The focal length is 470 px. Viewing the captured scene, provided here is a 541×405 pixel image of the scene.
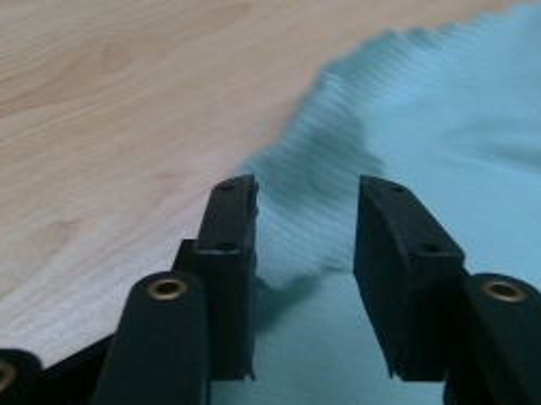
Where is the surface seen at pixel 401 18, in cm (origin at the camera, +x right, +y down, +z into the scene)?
(5.4, -7.6, 19.0)

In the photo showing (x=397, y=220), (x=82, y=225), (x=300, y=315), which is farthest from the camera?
(x=82, y=225)

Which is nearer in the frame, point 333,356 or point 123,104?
point 333,356

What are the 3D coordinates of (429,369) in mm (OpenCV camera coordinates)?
(26, 27, 78)

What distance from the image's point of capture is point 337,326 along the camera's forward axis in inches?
4.66

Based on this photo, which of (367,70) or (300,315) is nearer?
(300,315)

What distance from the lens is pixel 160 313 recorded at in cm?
6.5

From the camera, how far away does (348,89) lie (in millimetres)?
167

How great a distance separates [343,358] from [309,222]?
0.04 metres

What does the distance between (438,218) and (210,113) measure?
85mm

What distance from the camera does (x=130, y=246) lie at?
14.2cm

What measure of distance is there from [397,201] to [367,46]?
10.5 cm

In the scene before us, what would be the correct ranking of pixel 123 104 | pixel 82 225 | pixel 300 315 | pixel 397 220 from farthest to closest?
pixel 123 104 → pixel 82 225 → pixel 300 315 → pixel 397 220

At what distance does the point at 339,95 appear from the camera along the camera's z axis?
0.540ft

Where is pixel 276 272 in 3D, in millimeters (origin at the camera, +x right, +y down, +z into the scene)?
(2, 19, 128)

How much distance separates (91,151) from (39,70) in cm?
4.4

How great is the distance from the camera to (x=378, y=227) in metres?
0.09

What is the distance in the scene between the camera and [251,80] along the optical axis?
0.17 m

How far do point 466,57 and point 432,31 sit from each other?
1.8 cm

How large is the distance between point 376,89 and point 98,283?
11.5 centimetres

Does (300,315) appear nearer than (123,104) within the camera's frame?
Yes

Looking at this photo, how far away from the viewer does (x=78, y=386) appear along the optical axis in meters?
0.07

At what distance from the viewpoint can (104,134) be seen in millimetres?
160
